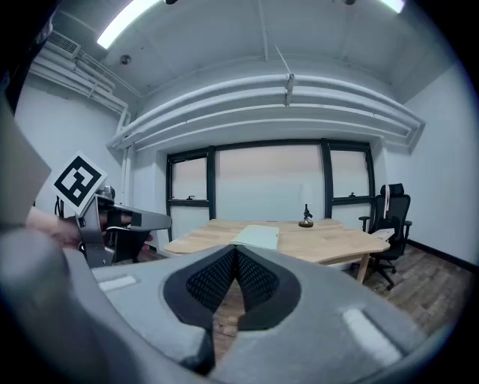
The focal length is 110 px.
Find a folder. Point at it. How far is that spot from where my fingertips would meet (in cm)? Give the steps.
Where the fingertips would meet: pixel (231, 243), depth ~ 10.7 cm
Folder: pixel (257, 235), depth ~ 63.5 cm
Forward = object depth - fingertip depth = 63.5 - 10.7 = 52.8 cm
Right of the fingertips ~ 12.1 cm
Down from the fingertips ~ 21.5 cm
Total distance = sqrt(forward**2 + right**2 + down**2) = sqrt(52.8**2 + 12.1**2 + 21.5**2) = 58.3 cm
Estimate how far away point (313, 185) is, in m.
1.389
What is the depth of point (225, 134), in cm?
135.3
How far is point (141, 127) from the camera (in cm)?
118.8
